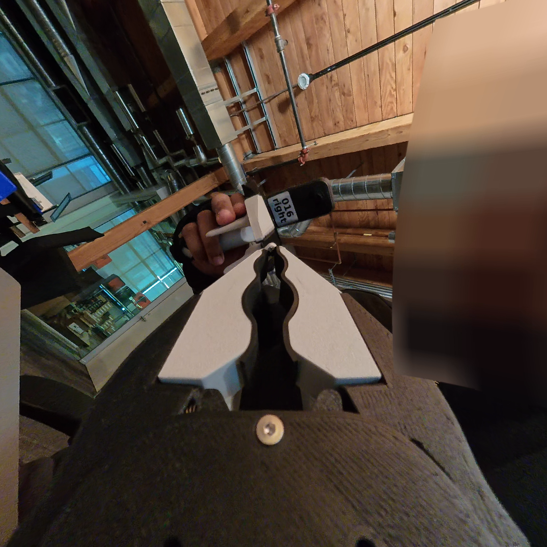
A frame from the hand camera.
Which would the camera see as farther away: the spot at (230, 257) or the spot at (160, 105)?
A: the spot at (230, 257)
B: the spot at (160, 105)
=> B
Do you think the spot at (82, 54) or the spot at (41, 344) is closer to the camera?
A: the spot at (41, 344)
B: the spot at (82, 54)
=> A
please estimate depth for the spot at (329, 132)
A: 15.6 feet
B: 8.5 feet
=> B
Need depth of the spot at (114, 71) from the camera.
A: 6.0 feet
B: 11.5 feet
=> B
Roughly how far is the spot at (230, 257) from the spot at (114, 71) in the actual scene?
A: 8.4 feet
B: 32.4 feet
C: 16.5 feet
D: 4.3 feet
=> C
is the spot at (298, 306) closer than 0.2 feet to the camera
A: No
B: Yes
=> A
